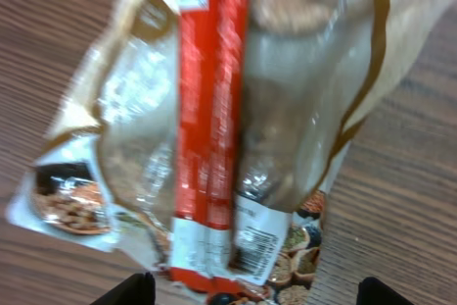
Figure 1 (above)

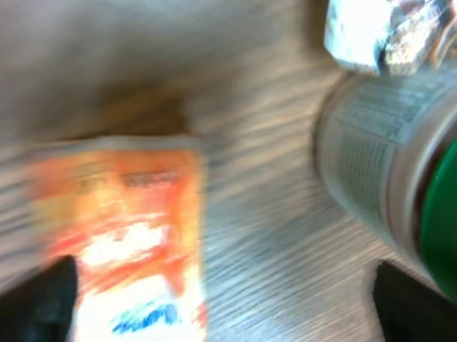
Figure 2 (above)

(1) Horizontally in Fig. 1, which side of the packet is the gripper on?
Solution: Left
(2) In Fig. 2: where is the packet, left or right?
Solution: Left
